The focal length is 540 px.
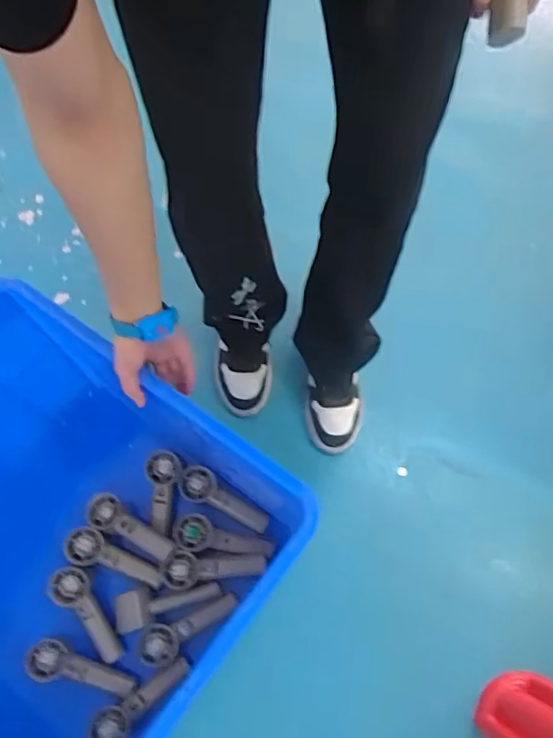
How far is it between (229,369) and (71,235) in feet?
1.449

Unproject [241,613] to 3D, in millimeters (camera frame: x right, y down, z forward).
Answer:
(-35, 247, 527)

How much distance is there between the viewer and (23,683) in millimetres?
789

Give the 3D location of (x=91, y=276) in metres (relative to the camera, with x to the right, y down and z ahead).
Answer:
(-0.353, -0.173, 1.068)

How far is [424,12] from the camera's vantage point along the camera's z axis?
483 millimetres

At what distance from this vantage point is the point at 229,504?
0.855 meters

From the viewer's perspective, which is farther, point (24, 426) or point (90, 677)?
point (24, 426)

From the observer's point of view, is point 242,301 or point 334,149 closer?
point 334,149

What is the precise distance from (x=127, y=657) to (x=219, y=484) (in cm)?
28.4

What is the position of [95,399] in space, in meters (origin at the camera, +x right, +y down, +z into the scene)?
(-0.311, 0.057, 0.942)

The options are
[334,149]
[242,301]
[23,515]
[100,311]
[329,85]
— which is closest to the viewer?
[329,85]

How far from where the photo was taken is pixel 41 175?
1.138 m

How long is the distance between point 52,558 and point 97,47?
774 millimetres

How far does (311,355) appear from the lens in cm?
88.5

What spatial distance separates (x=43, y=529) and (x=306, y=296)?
0.565m

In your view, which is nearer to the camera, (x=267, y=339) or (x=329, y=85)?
(x=329, y=85)

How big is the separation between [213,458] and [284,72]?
21.36 inches

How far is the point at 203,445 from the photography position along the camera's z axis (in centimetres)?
85.6

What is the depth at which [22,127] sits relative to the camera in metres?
1.165

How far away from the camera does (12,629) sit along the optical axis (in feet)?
2.639

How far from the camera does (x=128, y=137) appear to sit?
39.1 cm

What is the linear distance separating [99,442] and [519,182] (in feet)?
3.524

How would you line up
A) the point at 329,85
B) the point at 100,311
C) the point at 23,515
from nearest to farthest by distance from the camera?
the point at 329,85
the point at 23,515
the point at 100,311
